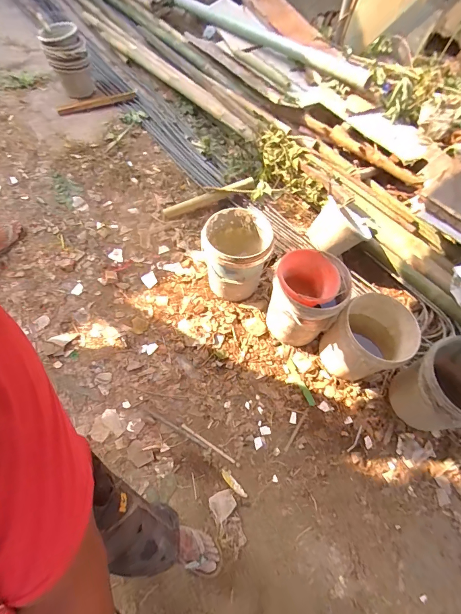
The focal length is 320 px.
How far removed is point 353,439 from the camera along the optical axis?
51.60 inches

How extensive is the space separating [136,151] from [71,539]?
2.276 metres

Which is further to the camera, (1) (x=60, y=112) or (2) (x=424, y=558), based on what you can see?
(1) (x=60, y=112)

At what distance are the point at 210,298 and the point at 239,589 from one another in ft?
3.714

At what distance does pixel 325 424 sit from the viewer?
1.335 metres

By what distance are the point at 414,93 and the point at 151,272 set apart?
2017mm

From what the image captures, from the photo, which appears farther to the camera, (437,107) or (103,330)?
(437,107)

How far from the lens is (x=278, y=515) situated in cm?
116.4

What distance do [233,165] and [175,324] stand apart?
4.205 ft

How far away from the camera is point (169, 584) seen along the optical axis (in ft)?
3.383

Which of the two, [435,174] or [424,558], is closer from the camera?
[424,558]

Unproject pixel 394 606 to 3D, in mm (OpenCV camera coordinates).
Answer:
(543, 990, 1056)

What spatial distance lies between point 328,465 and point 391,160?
5.625 feet

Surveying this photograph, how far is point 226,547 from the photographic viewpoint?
1.106 metres

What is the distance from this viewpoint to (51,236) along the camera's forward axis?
5.598 feet

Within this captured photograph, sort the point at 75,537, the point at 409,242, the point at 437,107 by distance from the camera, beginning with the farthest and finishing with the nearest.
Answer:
the point at 437,107 > the point at 409,242 > the point at 75,537

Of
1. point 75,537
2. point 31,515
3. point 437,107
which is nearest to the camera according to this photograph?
point 31,515

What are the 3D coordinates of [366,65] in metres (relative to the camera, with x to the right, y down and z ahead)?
(0.951, -1.691, 2.231)

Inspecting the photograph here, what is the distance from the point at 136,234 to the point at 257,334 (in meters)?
0.879

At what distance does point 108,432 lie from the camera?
1.282 meters

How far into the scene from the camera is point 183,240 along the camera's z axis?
1.789 meters

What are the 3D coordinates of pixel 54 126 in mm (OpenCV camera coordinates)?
(-1210, -1238, 2192)

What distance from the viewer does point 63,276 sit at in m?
1.616
